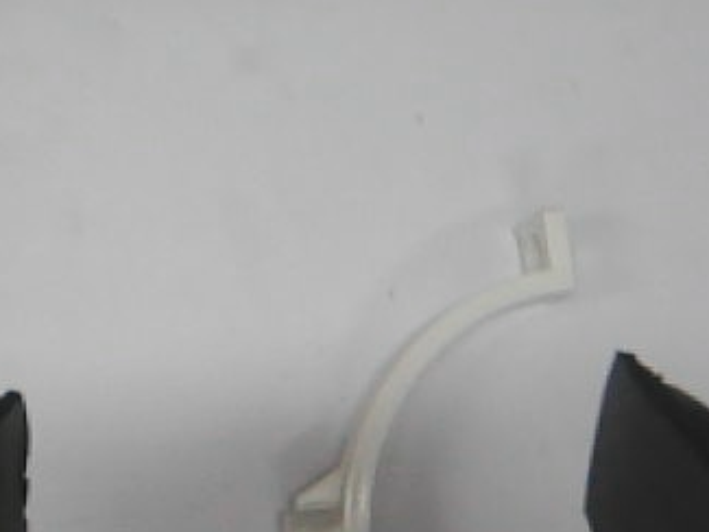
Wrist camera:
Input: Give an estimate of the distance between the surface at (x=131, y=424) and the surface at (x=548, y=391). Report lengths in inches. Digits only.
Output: 4
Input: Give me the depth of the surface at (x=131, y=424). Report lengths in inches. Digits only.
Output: 10
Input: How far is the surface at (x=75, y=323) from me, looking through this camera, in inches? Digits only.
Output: 10
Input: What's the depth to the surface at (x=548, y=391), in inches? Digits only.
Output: 11
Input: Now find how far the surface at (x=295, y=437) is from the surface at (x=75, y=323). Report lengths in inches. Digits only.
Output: 2
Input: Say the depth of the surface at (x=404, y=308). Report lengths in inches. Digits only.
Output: 10
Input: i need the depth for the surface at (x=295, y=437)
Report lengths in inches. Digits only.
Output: 10
